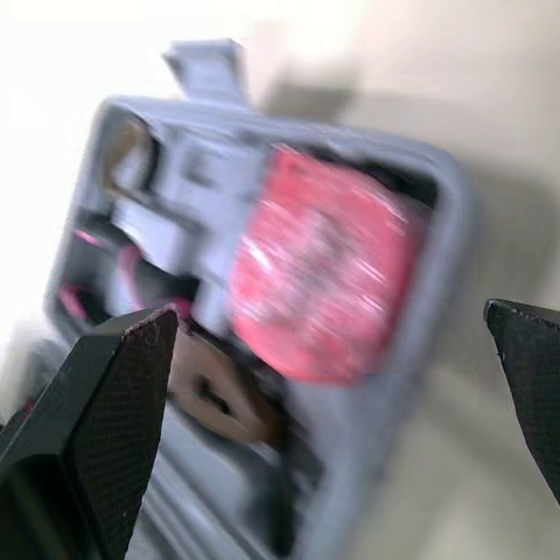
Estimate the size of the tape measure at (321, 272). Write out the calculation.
Actual size ~ 5.6 cm
Edge pixels: (282, 373), (360, 172)
Apparent size = sqrt((360 - 282)**2 + (373 - 172)**2) = 216 px
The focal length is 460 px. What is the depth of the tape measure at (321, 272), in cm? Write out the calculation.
Depth = focal length * actual size / apparent size = 460 * 5.6 / 216 = 11.9 cm
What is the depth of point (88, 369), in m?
0.066
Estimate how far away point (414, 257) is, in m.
0.105
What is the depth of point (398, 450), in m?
0.115
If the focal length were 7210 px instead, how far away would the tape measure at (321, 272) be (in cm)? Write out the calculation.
Depth = focal length * actual size / apparent size = 7210 * 5.6 / 216 = 186.9 cm
